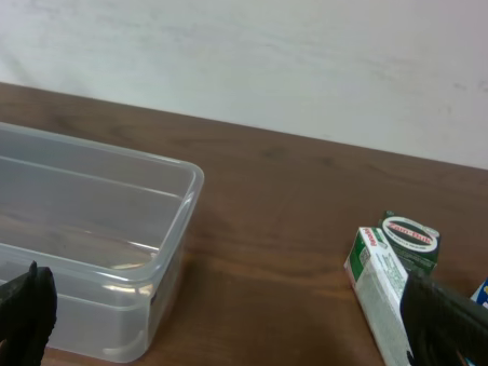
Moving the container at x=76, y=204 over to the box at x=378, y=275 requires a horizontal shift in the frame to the right.
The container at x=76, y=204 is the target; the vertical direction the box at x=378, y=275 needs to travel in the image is up.
